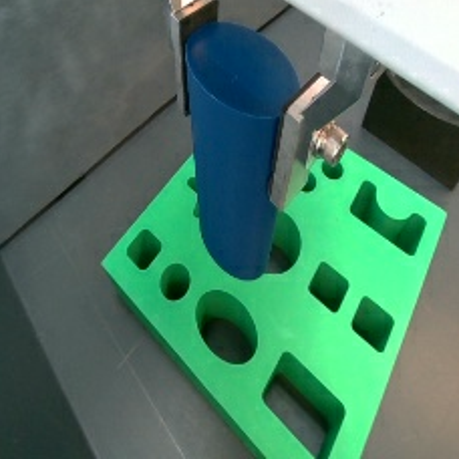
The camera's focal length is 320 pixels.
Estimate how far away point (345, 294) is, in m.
0.27
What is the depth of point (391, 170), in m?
0.38
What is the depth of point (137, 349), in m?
0.30
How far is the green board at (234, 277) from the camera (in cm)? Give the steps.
True span ≈ 24.6 cm
Edges: (121, 237), (401, 338)
Span in the image = sqrt((401 - 121)^2 + (338 - 237)^2) = 298 px
Depth = focal length * true span / span in the image = 320 * 24.6 / 298 = 26.4 cm
